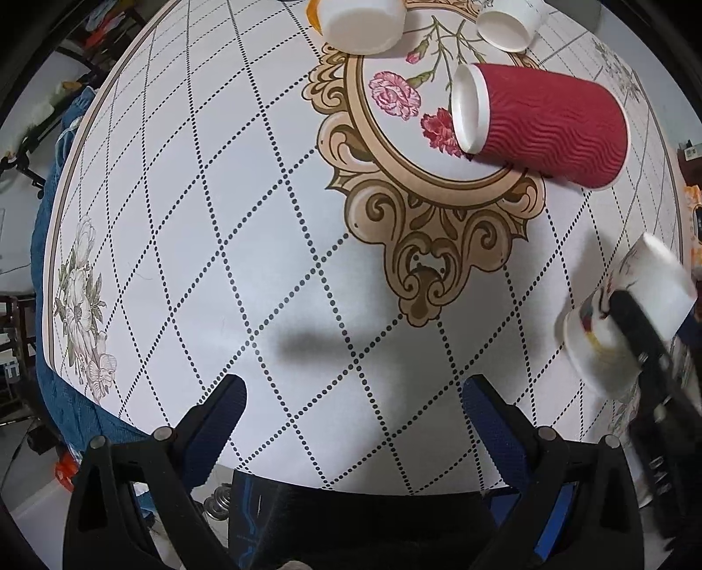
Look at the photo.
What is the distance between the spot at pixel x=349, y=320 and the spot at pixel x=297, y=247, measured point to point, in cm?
5.6 cm
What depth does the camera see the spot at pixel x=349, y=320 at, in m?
That's 0.166 m.
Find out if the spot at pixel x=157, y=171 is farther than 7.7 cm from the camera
yep
